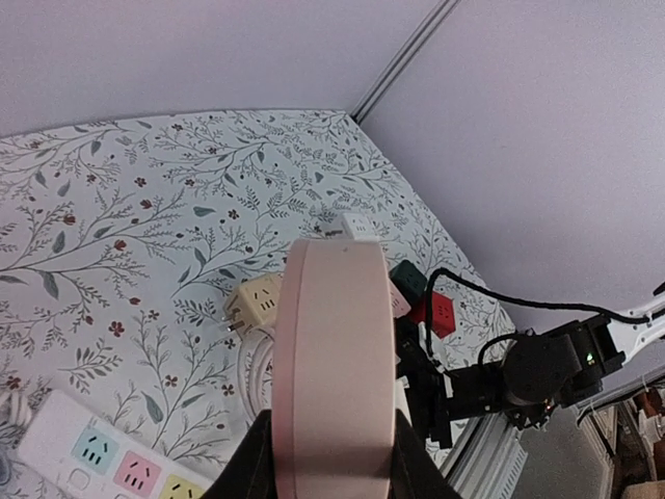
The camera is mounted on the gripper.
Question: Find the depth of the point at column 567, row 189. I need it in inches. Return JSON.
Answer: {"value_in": 25.7}

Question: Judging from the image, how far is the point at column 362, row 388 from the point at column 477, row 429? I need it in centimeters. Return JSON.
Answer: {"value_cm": 56.5}

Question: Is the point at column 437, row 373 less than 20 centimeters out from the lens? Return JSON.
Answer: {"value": false}

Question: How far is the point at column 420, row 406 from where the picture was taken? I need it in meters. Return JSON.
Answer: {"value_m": 0.310}

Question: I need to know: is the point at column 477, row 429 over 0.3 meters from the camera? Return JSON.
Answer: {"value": true}

